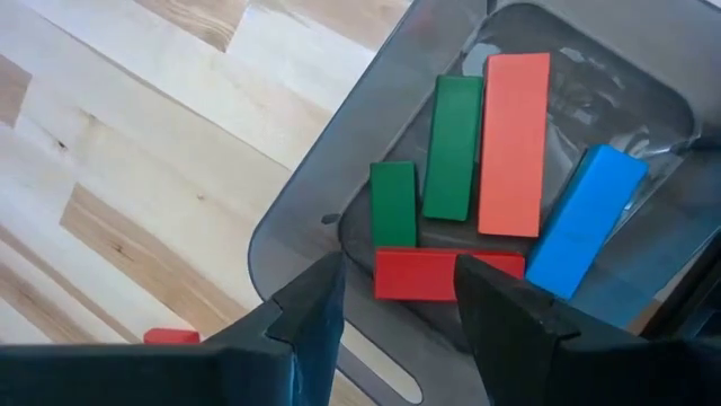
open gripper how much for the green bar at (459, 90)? 2cm
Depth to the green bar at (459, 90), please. 19cm
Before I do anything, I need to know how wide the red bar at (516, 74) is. 3cm
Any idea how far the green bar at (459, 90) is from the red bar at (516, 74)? 3cm
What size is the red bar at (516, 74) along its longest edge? 9cm
